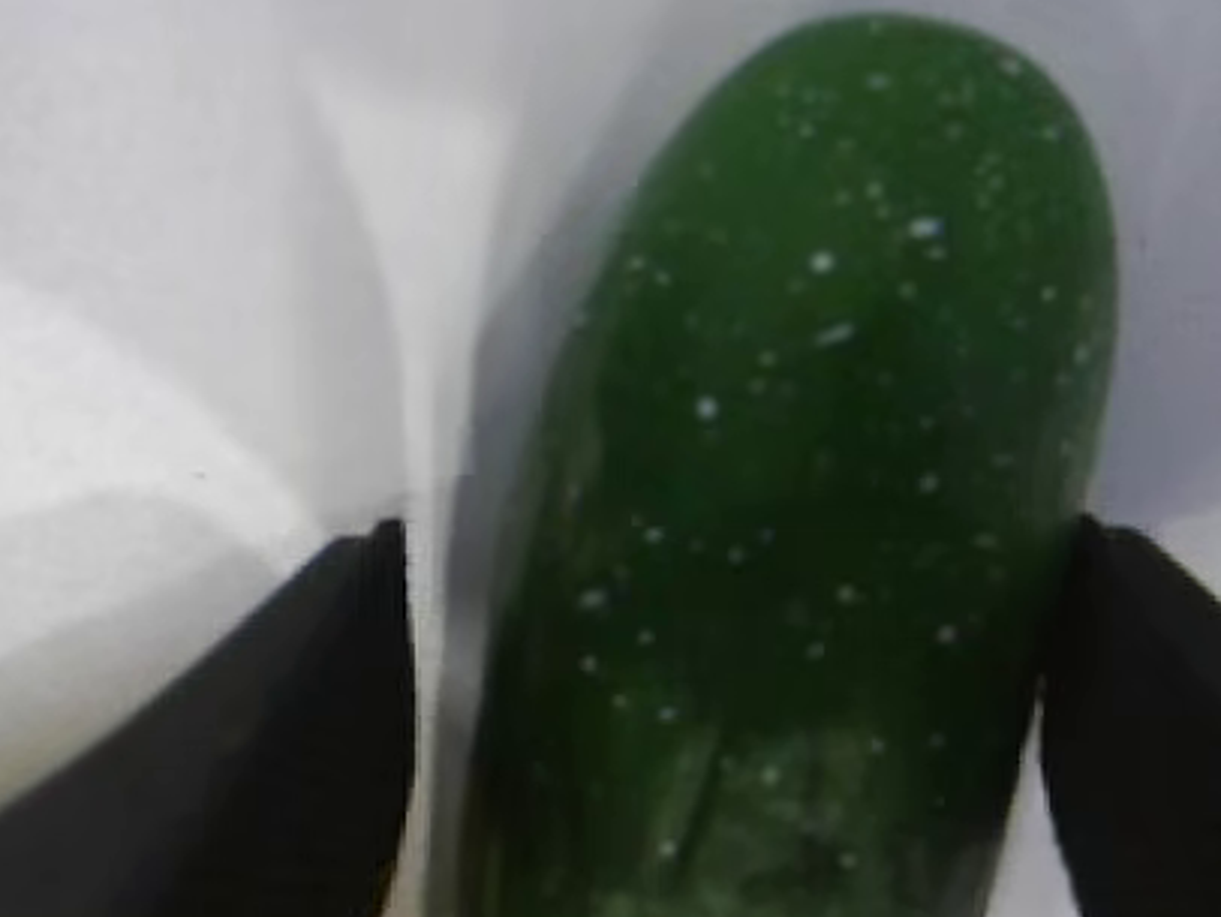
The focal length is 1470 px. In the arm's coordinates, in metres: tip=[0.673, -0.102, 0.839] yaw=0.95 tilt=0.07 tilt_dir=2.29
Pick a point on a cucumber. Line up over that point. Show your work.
Cucumber: at (795, 593)
Spot straight below the gripper: (725, 633)
Error right in the picture ≈ 0.003 m
Error up in the picture ≈ 0.016 m
Picture right, in the arm's axes = (cos(yaw), sin(yaw)) = (cos(0.95), sin(0.95)) = (0.582, 0.813)
Picture up, in the arm's axes = (-sin(yaw), cos(yaw)) = (-0.813, 0.582)
Move = error right * picture right + error up * picture up = 0.003 * (0.582, 0.813) + 0.016 * (-0.813, 0.582) = (-0.011, 0.012) m
New position = tip + move = (0.673, -0.102) + (-0.011, 0.012) = (0.662, -0.090) m
Distance to move = sqrt((-0.011)^2 + 0.012^2) = 0.016 m
Lined up before the move (within 0.02 m)? 0.016 < 0.02, so yes
